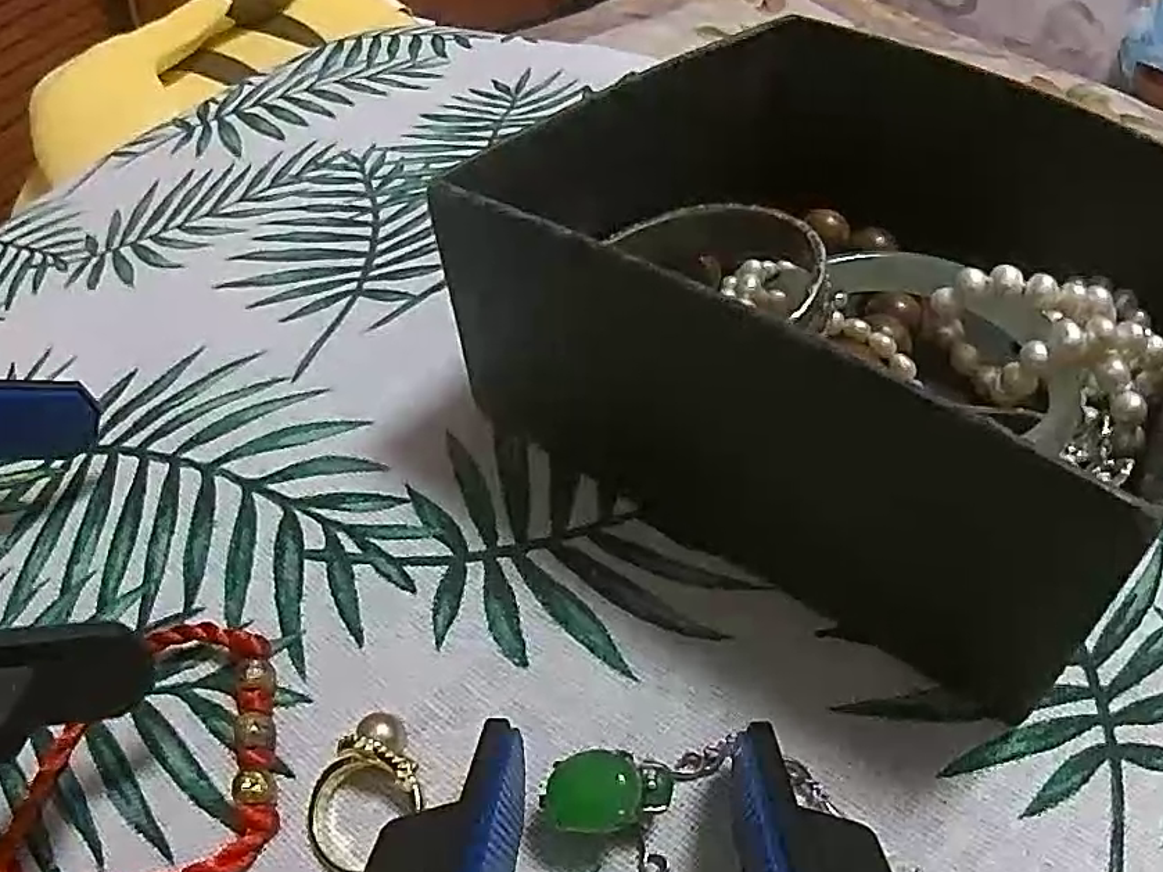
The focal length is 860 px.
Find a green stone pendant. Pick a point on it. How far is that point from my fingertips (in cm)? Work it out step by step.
Where the fingertips would meet: at (634, 774), depth: about 12.9 cm
Green stone pendant: at (598, 789), depth: about 11.8 cm
Forward = object depth - fingertip depth = 11.8 - 12.9 = -1.1 cm
Right of the fingertips: about -0.5 cm
Down from the fingertips: about -0.1 cm
Straight-line distance = sqrt(forward^2 + right^2 + down^2) = sqrt((-1.1)^2 + (-0.5)^2 + (-0.1)^2) = 1.2 cm
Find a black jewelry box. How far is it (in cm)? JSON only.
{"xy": [951, 545], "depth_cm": 11.2}
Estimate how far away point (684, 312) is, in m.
0.118
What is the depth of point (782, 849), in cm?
9.0
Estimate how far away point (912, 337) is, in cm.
18.3
